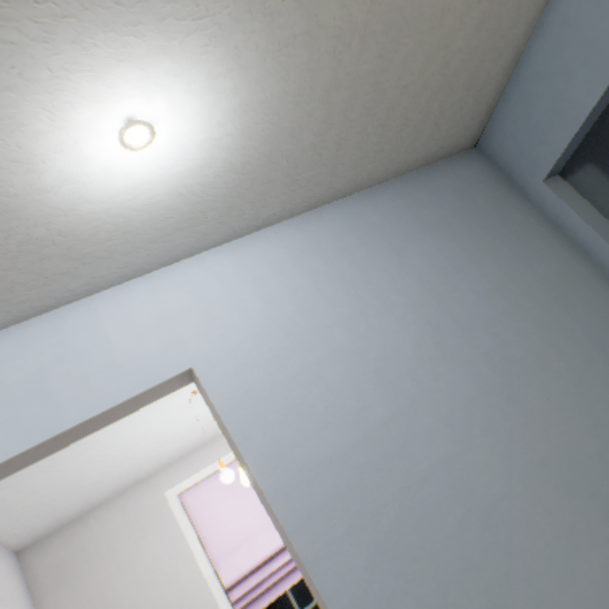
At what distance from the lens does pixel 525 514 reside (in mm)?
1617

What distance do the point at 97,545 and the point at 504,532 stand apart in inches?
109

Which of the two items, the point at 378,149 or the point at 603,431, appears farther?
the point at 378,149

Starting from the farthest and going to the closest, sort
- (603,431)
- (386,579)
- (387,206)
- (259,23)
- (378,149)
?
(387,206), (378,149), (603,431), (386,579), (259,23)

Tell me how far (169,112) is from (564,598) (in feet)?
5.81

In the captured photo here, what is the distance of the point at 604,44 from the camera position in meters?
1.76

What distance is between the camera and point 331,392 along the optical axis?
69.1 inches

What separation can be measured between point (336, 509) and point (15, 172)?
1.24 m

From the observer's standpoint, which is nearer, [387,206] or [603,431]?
[603,431]

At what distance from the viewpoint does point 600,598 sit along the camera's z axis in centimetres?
152

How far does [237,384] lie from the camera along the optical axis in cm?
174

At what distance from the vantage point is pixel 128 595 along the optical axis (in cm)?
338

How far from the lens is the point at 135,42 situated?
3.90 ft

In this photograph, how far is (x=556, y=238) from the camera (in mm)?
2254

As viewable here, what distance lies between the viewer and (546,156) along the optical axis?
218 centimetres

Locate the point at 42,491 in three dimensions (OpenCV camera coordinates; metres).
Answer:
(-1.32, 0.94, 2.94)

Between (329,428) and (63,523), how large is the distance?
2570 mm

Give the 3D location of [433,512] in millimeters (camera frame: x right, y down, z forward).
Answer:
(400, 625, 1593)

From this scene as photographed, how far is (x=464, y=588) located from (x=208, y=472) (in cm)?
255

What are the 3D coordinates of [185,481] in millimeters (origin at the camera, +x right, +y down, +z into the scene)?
(-773, 1176, 3724)

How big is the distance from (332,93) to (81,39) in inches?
31.0

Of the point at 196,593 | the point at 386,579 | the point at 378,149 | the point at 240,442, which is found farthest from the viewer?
the point at 196,593
